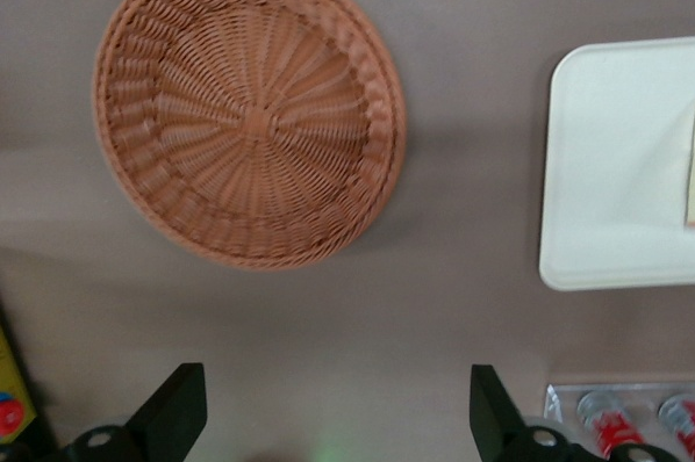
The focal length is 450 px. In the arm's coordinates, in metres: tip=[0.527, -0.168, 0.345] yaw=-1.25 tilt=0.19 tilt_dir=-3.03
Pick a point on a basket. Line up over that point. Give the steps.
Basket: pixel (251, 110)
Where the gripper would land: (372, 174)
Offset right in the image ≈ -0.122 m
Offset up in the image ≈ 0.060 m
Image right, in the arm's axes = (cos(yaw), sin(yaw)) = (cos(-1.25), sin(-1.25)) = (0.315, -0.949)
Image up, in the arm's axes = (-sin(yaw), cos(yaw)) = (0.949, 0.315)
Move = offset right × image right + offset up × image up = -0.122 × (0.315, -0.949) + 0.060 × (0.949, 0.315) = (0.019, 0.135) m
Target = tip + move = (0.527, -0.168) + (0.019, 0.135) = (0.546, -0.033) m
Length of the move = √(0.019² + 0.135²) = 0.136 m
Already lined up (within 0.02 m)? 0.136 ≥ 0.02, so no
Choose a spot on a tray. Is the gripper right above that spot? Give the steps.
Tray: pixel (606, 174)
Where the gripper would land: (372, 174)
Offset right in the image ≈ 0.249 m
Offset up in the image ≈ -0.011 m
Image right, in the arm's axes = (cos(yaw), sin(yaw)) = (cos(-1.25), sin(-1.25)) = (0.315, -0.949)
Image up, in the arm's axes = (-sin(yaw), cos(yaw)) = (0.949, 0.315)
Move = offset right × image right + offset up × image up = 0.249 × (0.315, -0.949) + (-0.011) × (0.949, 0.315) = (0.068, -0.240) m
Target = tip + move = (0.527, -0.168) + (0.068, -0.240) = (0.595, -0.408) m
Length of the move = √(0.068² + (-0.240)²) = 0.249 m
Lined up (within 0.02 m)? 0.249 ≥ 0.02, so no
